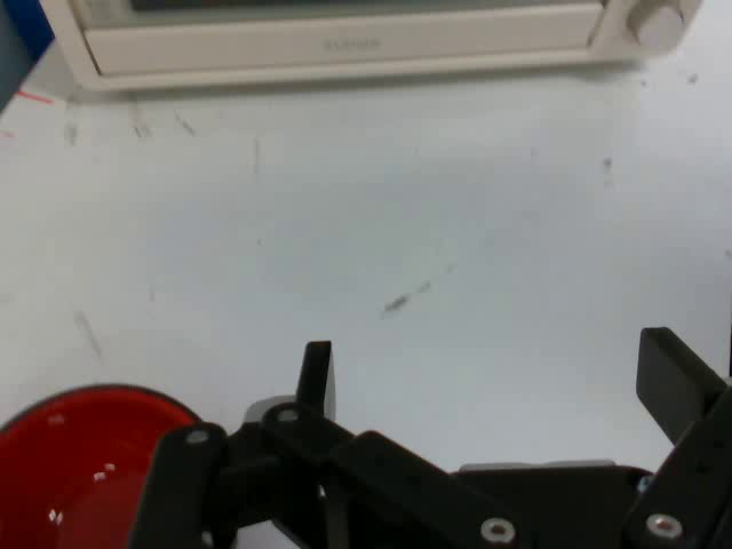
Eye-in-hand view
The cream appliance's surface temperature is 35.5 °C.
<question>How far does the spot at pixel <188, 224> lie from the point of view of this shot? In cm, please.</question>
<answer>Approximately 54.3 centimetres</answer>
<question>How far does the bowl at <81, 469> sit from the spot at pixel <133, 69>? In cm, please.</question>
<answer>Approximately 31.9 centimetres</answer>
<question>Report the depth value at the bowl at <81, 469>. In cm, please.</question>
<answer>Approximately 41.8 centimetres</answer>
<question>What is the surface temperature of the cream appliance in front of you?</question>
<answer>35.5 °C</answer>
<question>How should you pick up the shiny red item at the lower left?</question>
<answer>Grip it gently by its rim</answer>
<question>Less than 40 centimetres from the camera: is that where the spot at pixel <140, 44> is? Yes or no?</question>
<answer>No</answer>
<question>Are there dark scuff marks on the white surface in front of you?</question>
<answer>Yes, several</answer>
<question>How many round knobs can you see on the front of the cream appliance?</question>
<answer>One</answer>
